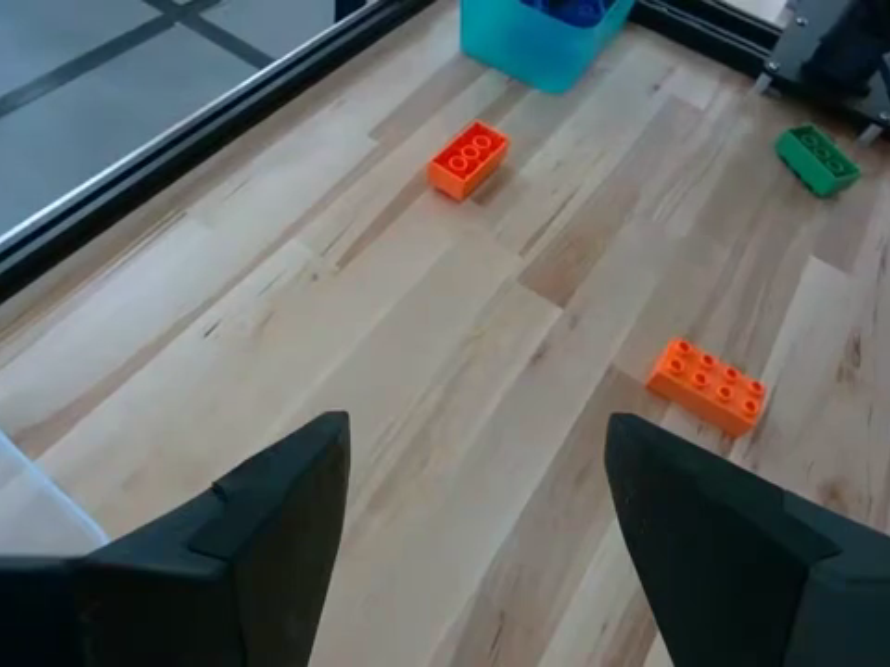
Longest side of the orange-red block at (696, 380) — how long? (Unit: metres) Reply in plain English.
Answer: The real-world length of the orange-red block at (696, 380) comes to approximately 0.063 metres.
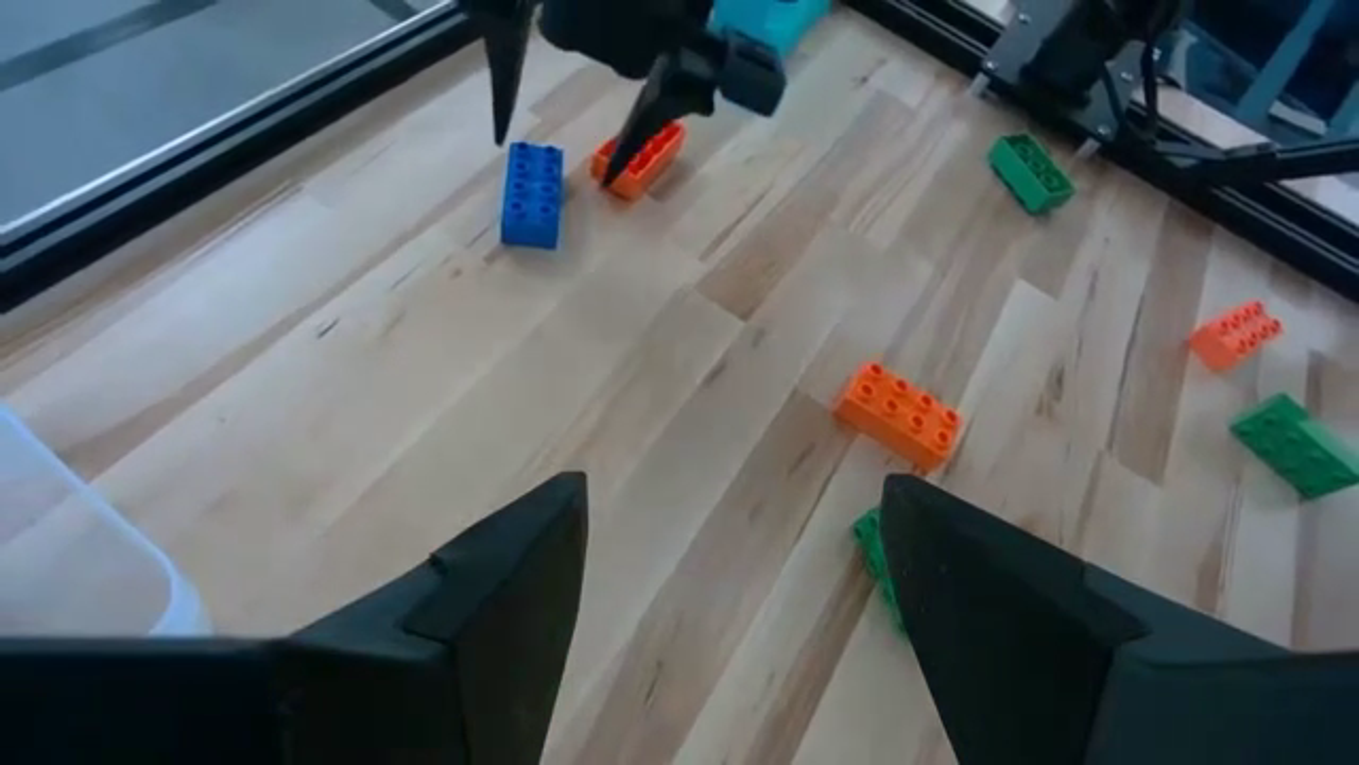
Longest side of the red-orange block at (888, 411) — how long? (Unit: metres) Reply in plain English.
Answer: The real-world length of the red-orange block at (888, 411) comes to approximately 0.063 metres.
